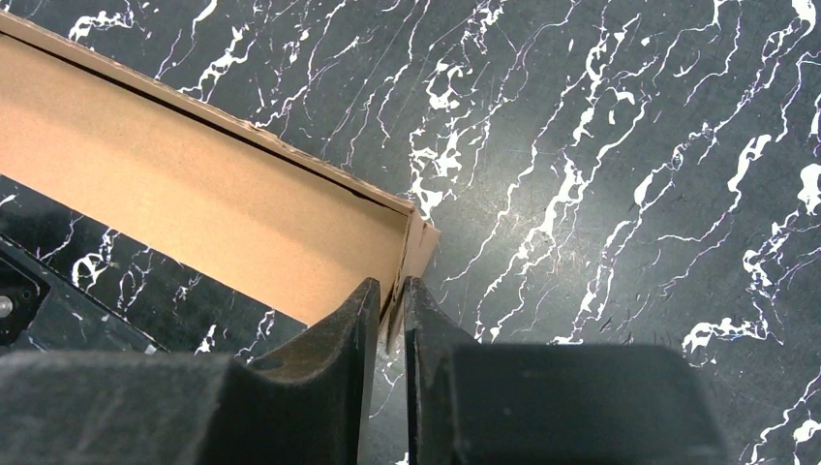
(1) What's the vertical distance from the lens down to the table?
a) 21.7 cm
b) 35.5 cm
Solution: b
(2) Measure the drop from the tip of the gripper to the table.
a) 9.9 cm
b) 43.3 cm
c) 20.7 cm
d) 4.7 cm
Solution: c
